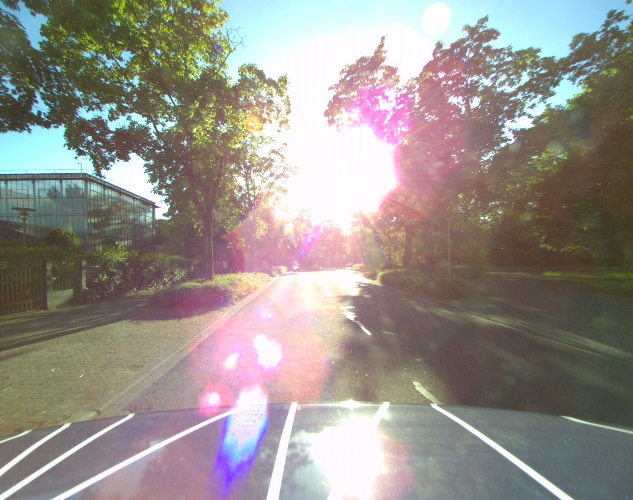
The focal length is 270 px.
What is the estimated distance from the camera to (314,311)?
28.4ft

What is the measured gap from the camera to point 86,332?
5918mm

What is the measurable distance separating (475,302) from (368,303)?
12.1ft

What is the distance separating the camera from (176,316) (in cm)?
787

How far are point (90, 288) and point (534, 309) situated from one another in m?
15.1

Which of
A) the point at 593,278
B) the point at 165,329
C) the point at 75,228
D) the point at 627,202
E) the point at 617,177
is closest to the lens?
the point at 165,329

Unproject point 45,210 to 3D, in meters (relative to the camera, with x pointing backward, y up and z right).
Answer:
(-28.50, 4.49, -30.64)

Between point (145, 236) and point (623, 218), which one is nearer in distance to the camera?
point (623, 218)

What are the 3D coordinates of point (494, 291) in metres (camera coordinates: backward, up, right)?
(-12.66, -1.90, 7.80)

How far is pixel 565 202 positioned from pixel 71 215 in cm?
4341

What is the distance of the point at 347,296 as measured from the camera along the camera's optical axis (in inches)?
476

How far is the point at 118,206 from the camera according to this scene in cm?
3429

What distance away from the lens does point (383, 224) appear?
35578mm

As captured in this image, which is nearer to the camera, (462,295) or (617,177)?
(462,295)

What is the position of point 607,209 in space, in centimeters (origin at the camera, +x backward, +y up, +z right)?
(-1338, 172, 1286)

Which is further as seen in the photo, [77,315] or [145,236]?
[145,236]

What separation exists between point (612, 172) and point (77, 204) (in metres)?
45.8

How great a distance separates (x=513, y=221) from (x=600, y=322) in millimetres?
30403

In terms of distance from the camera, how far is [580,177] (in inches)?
584

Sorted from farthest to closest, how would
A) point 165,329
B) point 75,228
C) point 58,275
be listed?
point 75,228
point 58,275
point 165,329

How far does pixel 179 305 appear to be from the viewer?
333 inches

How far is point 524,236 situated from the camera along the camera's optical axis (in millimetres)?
38213

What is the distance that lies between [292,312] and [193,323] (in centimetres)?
300
